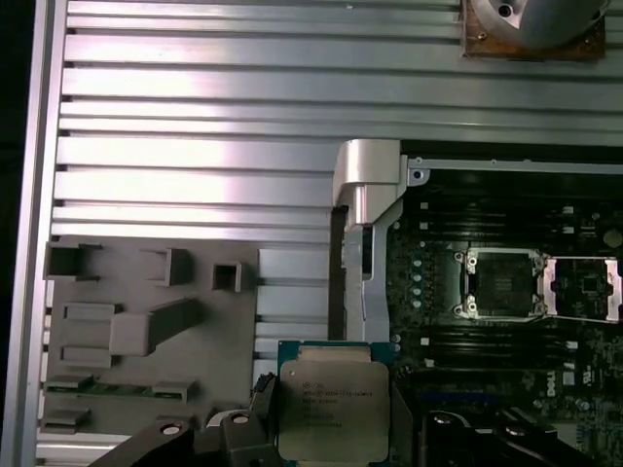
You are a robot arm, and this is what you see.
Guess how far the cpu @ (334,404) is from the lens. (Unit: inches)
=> approximately 5.8 in
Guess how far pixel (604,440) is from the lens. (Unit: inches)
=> approximately 15.3 in
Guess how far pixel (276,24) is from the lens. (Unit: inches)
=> approximately 17.1 in
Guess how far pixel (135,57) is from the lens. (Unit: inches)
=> approximately 17.1 in
